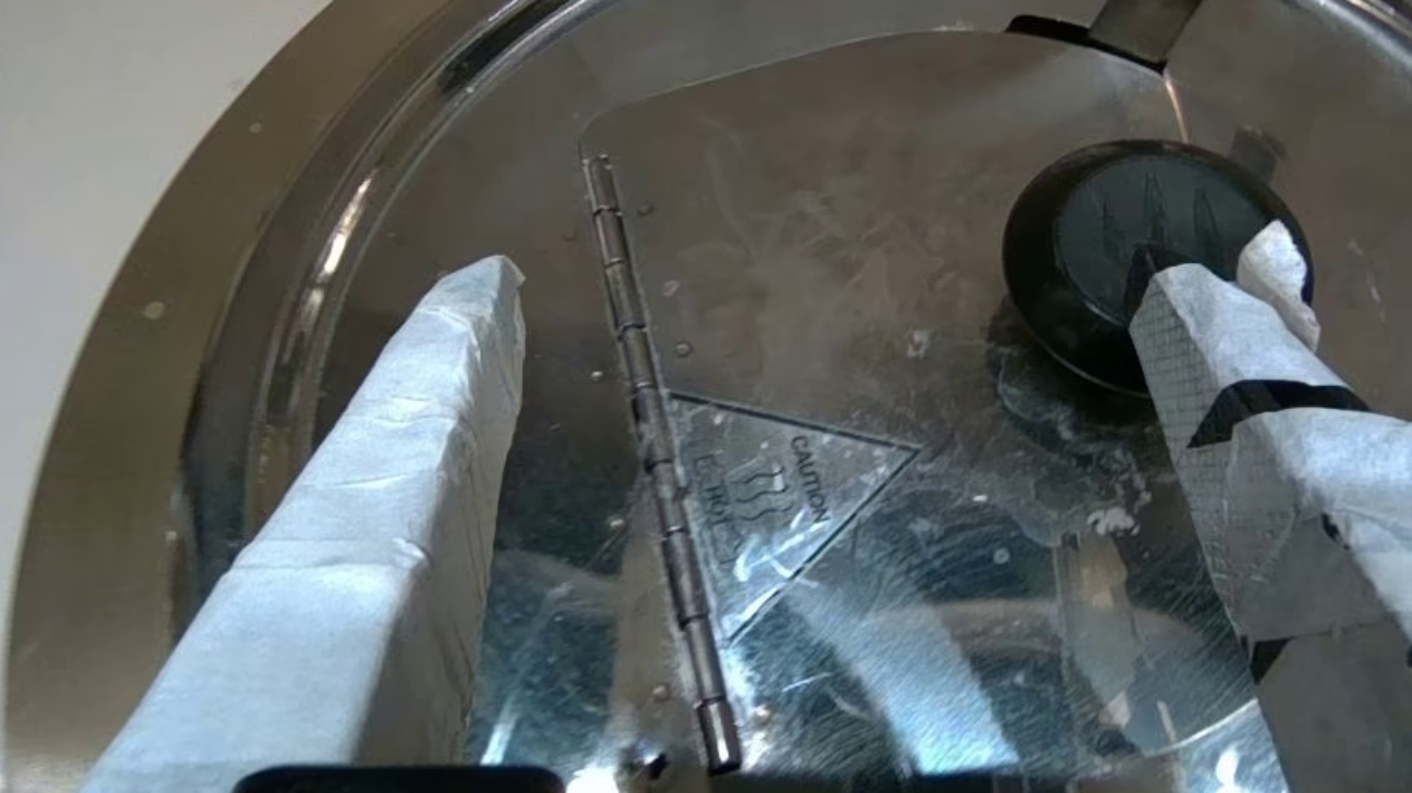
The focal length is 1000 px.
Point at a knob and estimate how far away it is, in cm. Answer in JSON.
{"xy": [1132, 228], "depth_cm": 14.3}
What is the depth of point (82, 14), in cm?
22.2
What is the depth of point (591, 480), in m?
0.16
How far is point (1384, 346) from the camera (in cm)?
15.1
